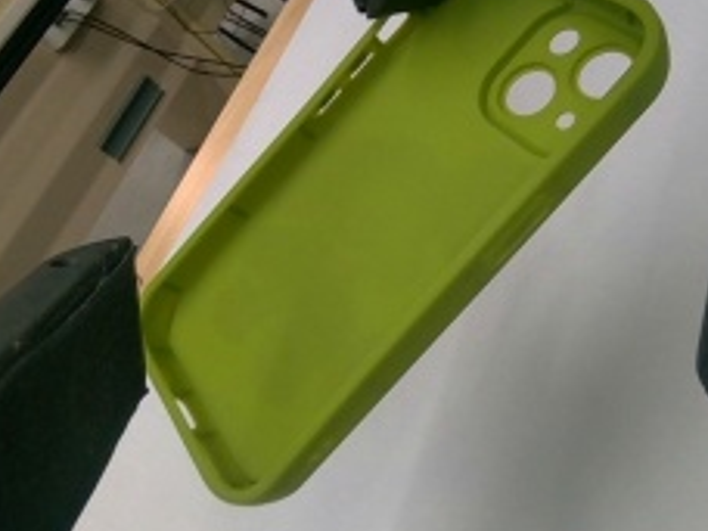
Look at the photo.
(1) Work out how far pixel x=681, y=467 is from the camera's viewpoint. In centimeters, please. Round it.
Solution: 21
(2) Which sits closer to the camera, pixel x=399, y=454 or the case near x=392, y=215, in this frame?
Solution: case near x=392, y=215
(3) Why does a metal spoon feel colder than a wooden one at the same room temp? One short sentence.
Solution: Metal conducts heat away from your hand faster than wood does.
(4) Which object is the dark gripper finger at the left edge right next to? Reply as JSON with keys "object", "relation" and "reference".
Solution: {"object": "dark gripper finger", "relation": "next to", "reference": "phone case"}
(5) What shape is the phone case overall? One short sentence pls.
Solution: It's a rectangle with rounded corners.
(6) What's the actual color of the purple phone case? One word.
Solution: Green
